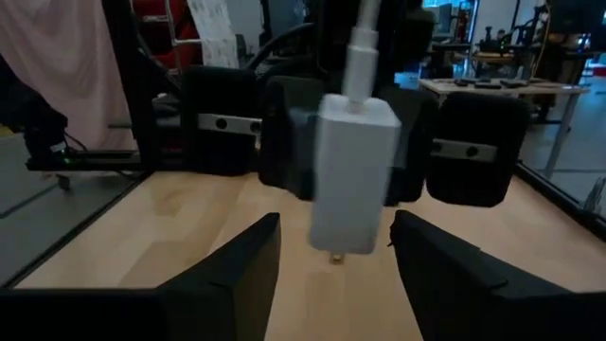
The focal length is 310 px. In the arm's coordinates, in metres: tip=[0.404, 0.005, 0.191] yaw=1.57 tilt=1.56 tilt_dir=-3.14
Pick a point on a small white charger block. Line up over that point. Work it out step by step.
Small white charger block: at (358, 136)
Spot straight below the gripper: (335, 222)
Offset right in the image ≈ 0.007 m
Offset up in the image ≈ 0.004 m
Image right, in the arm's axes = (cos(yaw), sin(yaw)) = (cos(1.57), sin(1.57)) = (0.001, 1.000)
Image up, in the arm's axes = (-sin(yaw), cos(yaw)) = (-1.000, 0.001)
Move = offset right * image right + offset up * image up = 0.007 * (0.001, 1.000) + 0.004 * (-1.000, 0.001) = (-0.004, 0.007) m
New position = tip + move = (0.404, 0.005) + (-0.004, 0.007) = (0.400, 0.012) m
Length of the move = sqrt((-0.004)^2 + 0.007^2) = 0.008 m
Lined up before moving (within 0.02 m)? 0.008 < 0.02, so yes
